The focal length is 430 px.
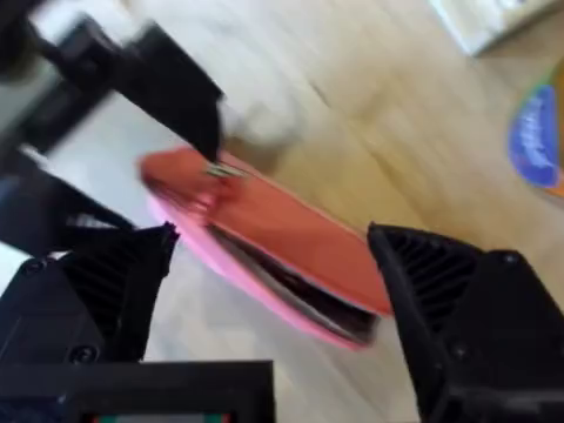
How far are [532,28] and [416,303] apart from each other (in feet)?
1.215

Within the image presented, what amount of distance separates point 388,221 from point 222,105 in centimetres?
18.2

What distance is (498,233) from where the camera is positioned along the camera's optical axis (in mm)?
386

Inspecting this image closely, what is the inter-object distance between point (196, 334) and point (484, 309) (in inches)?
11.84

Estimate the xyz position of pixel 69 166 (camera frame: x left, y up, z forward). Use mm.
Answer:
(194, 42, 387)

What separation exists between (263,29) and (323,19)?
0.056m

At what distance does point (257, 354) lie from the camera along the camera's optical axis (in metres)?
0.381

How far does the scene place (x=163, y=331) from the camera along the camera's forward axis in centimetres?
38.1

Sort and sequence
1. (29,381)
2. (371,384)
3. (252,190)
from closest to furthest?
(29,381)
(252,190)
(371,384)

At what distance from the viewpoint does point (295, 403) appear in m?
0.381

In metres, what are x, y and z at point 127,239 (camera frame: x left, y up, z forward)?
(0.060, -0.011, 0.166)

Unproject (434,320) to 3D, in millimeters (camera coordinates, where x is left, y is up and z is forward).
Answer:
(-44, -31, 126)

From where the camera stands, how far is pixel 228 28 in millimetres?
394

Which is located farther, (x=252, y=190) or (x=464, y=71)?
(x=464, y=71)

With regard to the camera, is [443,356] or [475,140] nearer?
[443,356]

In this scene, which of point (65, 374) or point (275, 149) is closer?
point (65, 374)

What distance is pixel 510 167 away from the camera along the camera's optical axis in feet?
1.271

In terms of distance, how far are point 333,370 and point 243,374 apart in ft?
1.002

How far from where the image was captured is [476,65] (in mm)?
391

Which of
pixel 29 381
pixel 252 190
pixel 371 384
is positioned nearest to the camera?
pixel 29 381

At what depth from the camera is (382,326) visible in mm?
383

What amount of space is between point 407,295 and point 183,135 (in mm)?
170

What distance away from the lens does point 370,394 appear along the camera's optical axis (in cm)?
38.1
